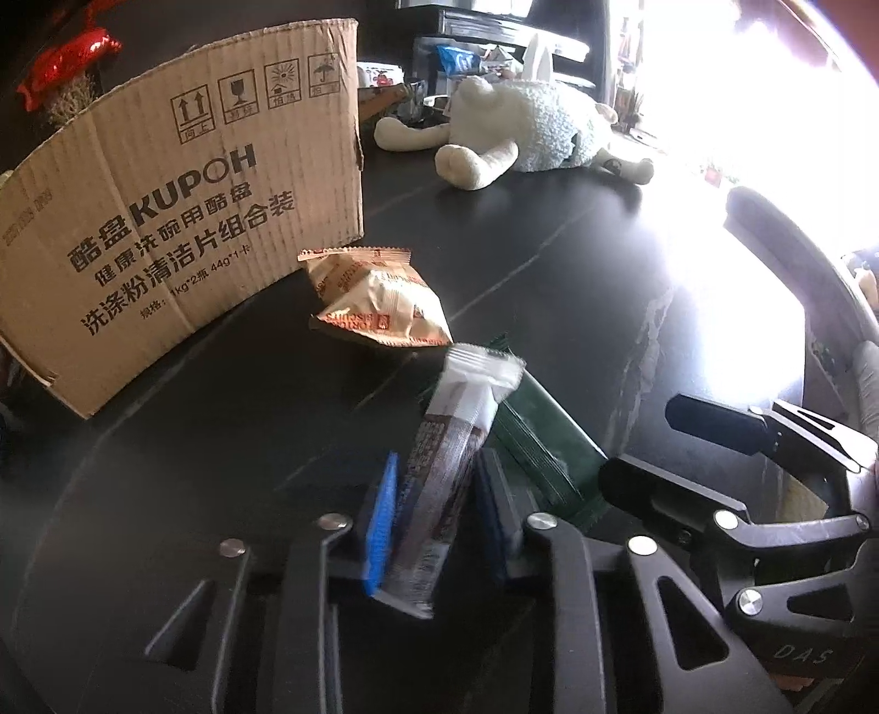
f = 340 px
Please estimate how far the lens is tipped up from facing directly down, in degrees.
Around 36 deg.

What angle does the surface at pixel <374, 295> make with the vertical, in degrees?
Around 43 deg.

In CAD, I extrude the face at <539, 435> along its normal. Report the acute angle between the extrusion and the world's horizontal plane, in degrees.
Around 87 deg.

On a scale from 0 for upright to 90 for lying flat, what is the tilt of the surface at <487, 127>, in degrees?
Around 12 deg.

